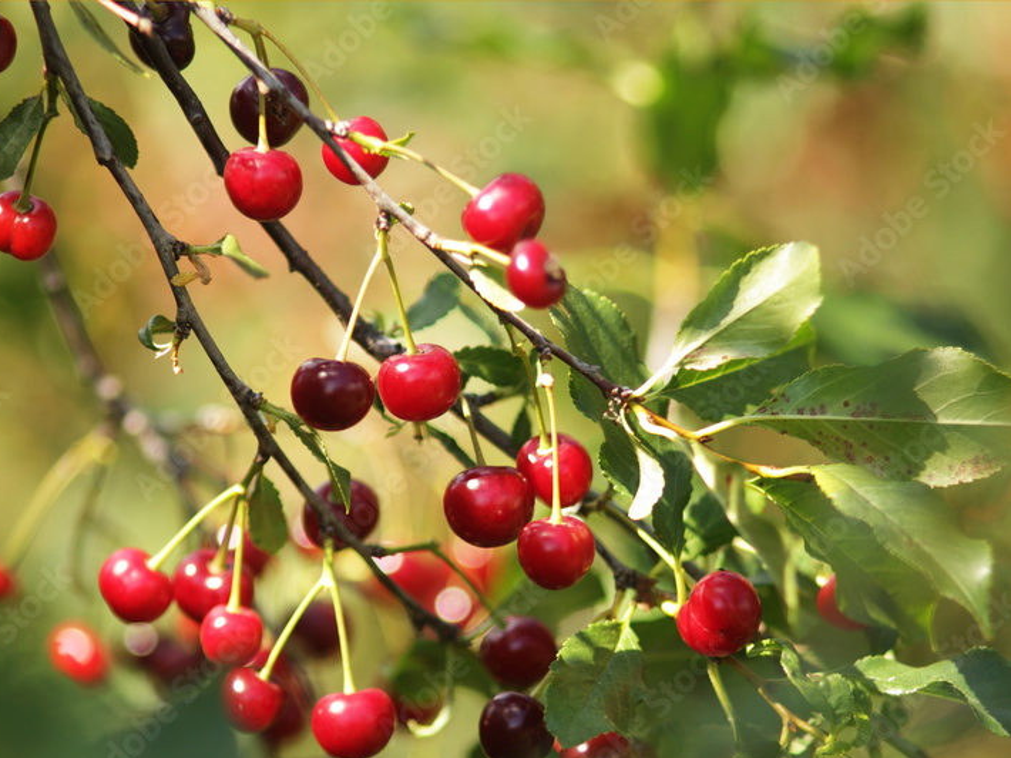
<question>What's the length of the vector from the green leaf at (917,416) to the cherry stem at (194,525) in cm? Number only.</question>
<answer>16.2</answer>
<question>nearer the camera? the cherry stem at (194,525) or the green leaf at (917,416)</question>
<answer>green leaf</answer>
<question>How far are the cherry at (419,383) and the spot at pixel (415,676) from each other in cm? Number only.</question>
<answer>10.4</answer>
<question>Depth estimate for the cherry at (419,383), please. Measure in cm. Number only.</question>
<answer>23.0</answer>
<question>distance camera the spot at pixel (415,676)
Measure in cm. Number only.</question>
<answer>30.5</answer>
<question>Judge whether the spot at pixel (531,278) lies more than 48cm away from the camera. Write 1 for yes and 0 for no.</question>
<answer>0</answer>
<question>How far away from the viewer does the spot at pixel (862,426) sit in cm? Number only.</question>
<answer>22.7</answer>
